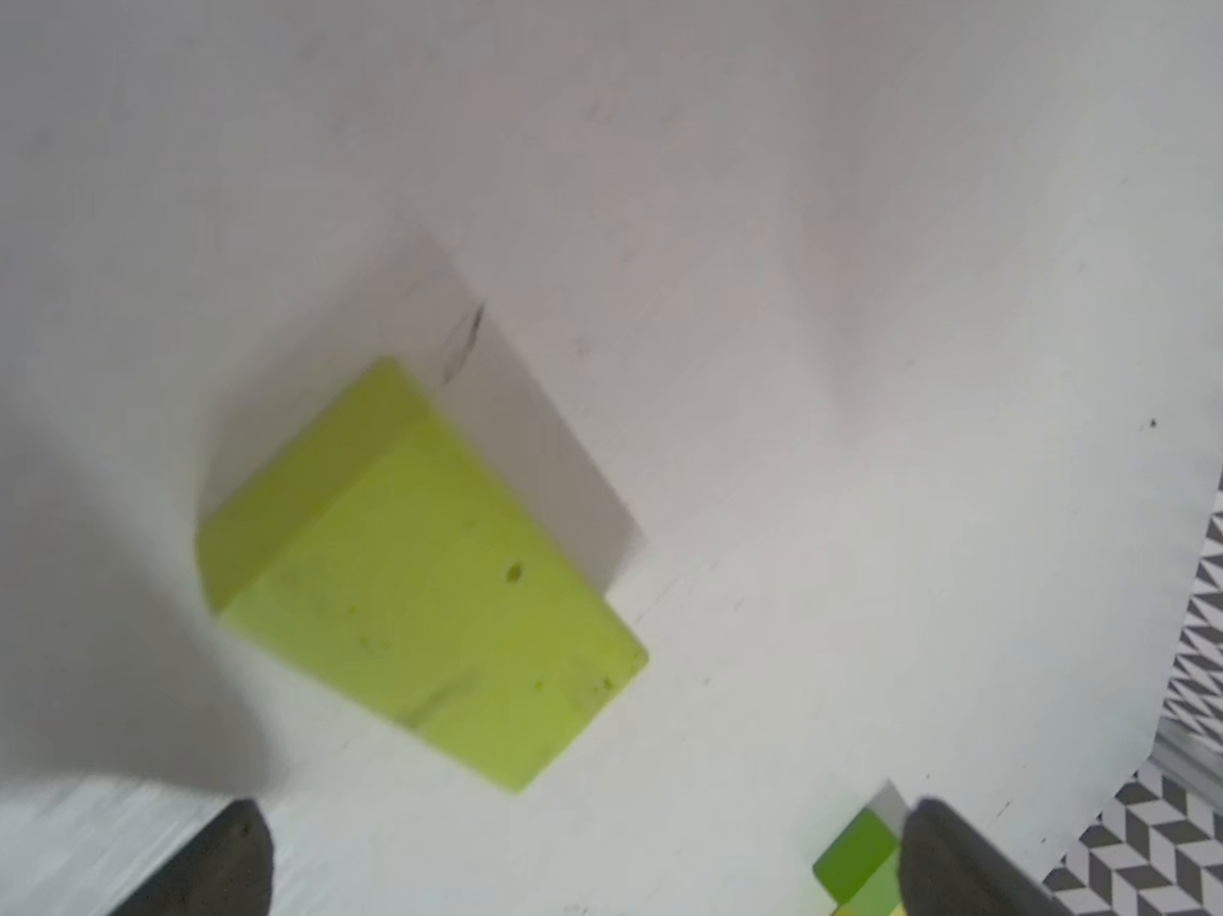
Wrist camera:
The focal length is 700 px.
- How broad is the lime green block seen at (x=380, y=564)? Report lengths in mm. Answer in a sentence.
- From the image, the width of the lime green block seen at (x=380, y=564) is estimated at 30 mm.
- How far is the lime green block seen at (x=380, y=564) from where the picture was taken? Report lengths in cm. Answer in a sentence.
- Along the camera's viewing axis, the lime green block seen at (x=380, y=564) is 8.0 cm out.
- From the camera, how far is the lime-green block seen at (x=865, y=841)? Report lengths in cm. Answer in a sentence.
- The lime-green block seen at (x=865, y=841) is at a depth of 26.2 cm.
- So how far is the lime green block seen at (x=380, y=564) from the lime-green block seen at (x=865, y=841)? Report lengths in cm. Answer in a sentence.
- The Euclidean distance from the lime green block seen at (x=380, y=564) to the lime-green block seen at (x=865, y=841) measures 26.3 cm.
